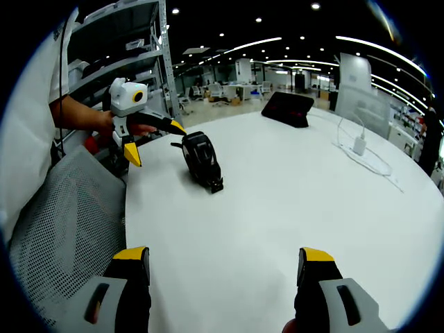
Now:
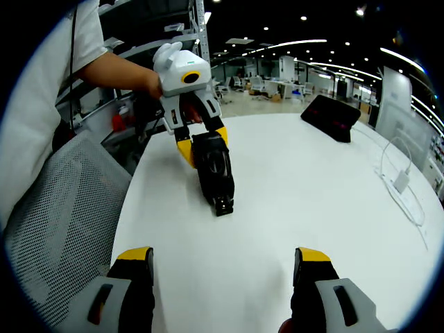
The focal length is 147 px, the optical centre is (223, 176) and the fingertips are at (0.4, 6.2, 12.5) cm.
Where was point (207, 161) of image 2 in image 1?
[198, 150]
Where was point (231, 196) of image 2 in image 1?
[219, 176]
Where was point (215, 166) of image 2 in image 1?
[205, 153]
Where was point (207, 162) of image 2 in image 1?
[199, 151]
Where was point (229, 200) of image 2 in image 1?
[219, 179]
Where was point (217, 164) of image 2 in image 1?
[207, 152]
